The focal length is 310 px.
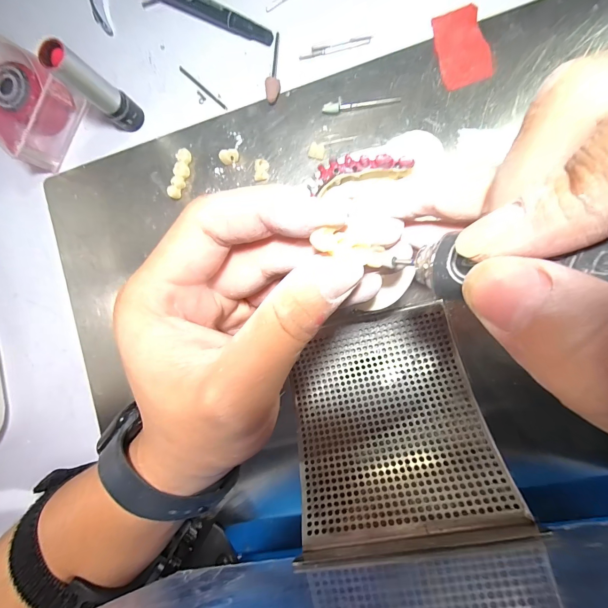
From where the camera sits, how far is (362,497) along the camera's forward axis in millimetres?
152

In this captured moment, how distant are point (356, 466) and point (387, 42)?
0.246 meters

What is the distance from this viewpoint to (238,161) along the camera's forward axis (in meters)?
0.203

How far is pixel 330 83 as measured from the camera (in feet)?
0.631

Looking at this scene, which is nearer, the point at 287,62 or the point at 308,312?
the point at 308,312

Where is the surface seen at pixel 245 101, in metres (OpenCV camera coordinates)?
(-0.038, -0.132, 0.203)

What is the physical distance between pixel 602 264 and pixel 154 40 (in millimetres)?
278

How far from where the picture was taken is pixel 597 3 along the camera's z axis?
0.169m

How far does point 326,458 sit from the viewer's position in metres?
0.169

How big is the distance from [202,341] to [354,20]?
0.215m

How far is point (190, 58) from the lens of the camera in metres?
0.208

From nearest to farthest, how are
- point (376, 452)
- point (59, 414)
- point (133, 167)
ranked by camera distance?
point (376, 452)
point (133, 167)
point (59, 414)

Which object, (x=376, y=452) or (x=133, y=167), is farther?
(x=133, y=167)

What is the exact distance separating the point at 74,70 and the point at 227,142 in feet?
0.277

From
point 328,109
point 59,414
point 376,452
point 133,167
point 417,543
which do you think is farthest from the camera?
point 59,414

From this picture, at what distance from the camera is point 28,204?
8.99 inches

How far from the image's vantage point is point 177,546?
0.642 feet

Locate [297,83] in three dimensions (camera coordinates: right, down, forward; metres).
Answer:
(-0.004, -0.140, 0.197)

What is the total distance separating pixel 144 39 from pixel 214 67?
56 mm

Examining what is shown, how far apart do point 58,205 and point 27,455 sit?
19.7cm

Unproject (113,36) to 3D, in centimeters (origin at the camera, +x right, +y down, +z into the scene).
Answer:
(-13.3, -18.6, 21.6)

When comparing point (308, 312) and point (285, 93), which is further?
point (285, 93)

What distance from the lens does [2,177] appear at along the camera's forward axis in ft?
0.754
